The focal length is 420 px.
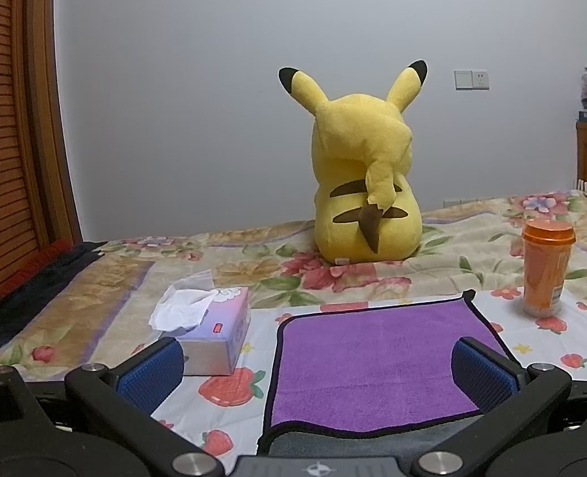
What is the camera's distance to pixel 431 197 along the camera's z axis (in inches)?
73.27

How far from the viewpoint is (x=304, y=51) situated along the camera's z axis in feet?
5.564

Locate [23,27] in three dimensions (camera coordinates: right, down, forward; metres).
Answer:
(-0.680, -0.521, 0.775)

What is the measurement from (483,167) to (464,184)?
12.8cm

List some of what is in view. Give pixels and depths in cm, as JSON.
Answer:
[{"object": "tissue box", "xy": [213, 333], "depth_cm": 48.9}, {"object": "towel", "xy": [376, 361], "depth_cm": 48.5}, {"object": "lidded cup", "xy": [548, 269], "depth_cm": 50.1}, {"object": "Pikachu plush", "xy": [364, 188], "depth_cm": 83.7}]

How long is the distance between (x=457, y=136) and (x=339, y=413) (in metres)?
1.672

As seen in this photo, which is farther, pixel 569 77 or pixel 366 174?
pixel 569 77

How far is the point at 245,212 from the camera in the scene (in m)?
1.910

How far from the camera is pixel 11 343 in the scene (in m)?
0.549

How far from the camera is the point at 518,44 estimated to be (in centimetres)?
161.0

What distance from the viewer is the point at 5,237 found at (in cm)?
76.1

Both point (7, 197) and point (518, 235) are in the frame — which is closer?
point (7, 197)

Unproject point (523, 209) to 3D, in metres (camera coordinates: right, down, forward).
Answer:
(0.645, -0.085, 1.047)

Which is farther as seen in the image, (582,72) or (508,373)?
(582,72)

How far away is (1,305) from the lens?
0.646 metres

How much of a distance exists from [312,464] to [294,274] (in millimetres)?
808

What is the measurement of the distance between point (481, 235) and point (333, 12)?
1246mm

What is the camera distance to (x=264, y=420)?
1.316ft
